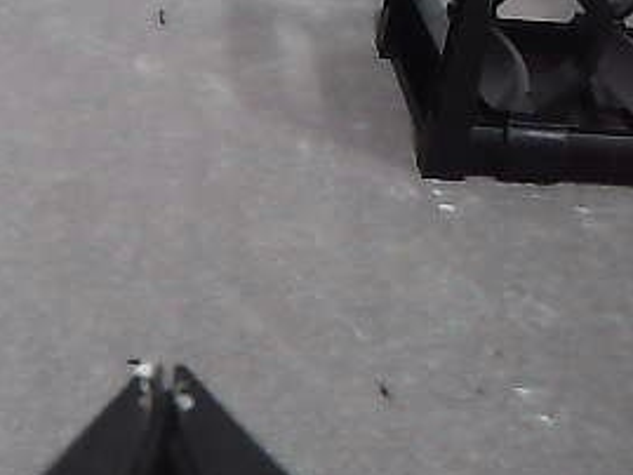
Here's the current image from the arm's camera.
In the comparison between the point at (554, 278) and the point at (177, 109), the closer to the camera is the point at (554, 278).
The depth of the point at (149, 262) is 344 millimeters.
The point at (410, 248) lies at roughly 374 millimeters from the camera.
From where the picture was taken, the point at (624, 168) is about 426 millimeters away.
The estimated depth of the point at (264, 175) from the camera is 399 millimeters.
